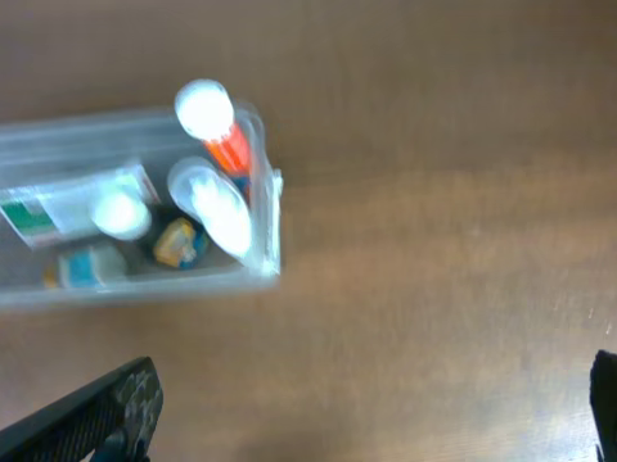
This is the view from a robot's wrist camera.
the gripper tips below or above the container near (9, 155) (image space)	Below.
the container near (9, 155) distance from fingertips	41.8 centimetres.
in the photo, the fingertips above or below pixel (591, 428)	Above.
